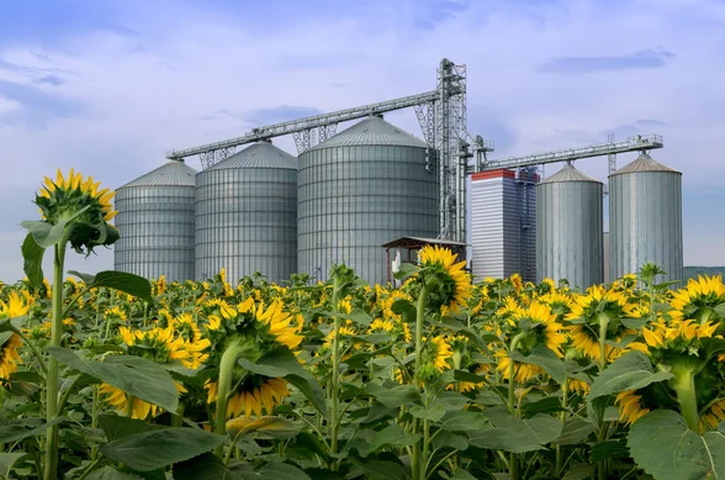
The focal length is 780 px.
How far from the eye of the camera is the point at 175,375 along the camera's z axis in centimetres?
174

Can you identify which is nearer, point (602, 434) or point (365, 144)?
point (602, 434)

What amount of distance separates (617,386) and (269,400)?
0.78 metres

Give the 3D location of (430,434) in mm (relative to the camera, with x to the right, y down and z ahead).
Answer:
(191, 543, 2189)

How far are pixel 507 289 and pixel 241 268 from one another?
50.8m

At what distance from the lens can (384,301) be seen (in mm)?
6865

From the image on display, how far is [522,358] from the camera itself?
243 cm

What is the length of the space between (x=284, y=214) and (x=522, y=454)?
56.0 metres

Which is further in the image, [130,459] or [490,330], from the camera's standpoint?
[490,330]

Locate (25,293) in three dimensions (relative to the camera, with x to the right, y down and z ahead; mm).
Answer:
(-2252, 354, 5236)

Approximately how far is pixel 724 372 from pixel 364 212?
5110 centimetres

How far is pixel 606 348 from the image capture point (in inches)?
123

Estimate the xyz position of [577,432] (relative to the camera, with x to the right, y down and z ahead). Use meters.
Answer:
(0.66, 0.59, 2.42)

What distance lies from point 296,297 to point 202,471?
577cm

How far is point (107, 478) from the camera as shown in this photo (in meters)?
1.56

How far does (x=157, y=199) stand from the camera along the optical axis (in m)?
65.4

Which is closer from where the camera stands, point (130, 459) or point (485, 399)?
point (130, 459)

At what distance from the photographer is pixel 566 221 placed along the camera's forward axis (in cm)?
4919

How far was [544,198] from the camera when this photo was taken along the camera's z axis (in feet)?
163

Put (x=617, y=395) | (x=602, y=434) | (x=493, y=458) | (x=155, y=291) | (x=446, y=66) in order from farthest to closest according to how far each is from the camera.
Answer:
(x=446, y=66) > (x=155, y=291) > (x=493, y=458) > (x=602, y=434) > (x=617, y=395)

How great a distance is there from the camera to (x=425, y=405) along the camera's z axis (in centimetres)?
207

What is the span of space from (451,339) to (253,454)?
1333 mm

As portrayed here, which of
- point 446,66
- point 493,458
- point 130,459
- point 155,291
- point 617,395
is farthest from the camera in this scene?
point 446,66
